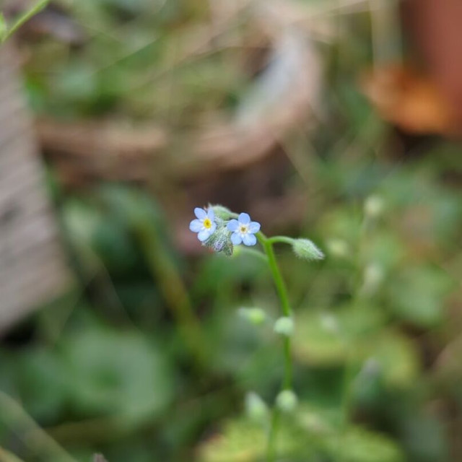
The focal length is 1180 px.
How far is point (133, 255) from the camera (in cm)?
28.2
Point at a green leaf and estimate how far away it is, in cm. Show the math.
Location: (118, 374)
Endpoints: (64, 349), (170, 400)
Size in pixels = sqrt((170 - 64)^2 + (400 - 349)^2) = 118 px
Physical size: about 2.6 cm
Depth = focal length * physical size / size in pixels = 1180 * 2.6 / 118 = 26.0 cm
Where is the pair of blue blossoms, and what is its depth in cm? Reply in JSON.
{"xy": [232, 226], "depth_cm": 16.2}
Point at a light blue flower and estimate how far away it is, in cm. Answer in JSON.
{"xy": [203, 224], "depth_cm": 16.8}
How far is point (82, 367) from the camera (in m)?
0.262
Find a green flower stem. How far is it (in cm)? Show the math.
Location: (287, 341)
Endpoints: (274, 460), (276, 237)
Size in pixels = sqrt((276 - 274)^2 + (460 - 237)^2) = 223 px
Physical size: about 3.4 cm
Depth = focal length * physical size / size in pixels = 1180 * 3.4 / 223 = 18.0 cm
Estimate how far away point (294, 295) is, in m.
0.286
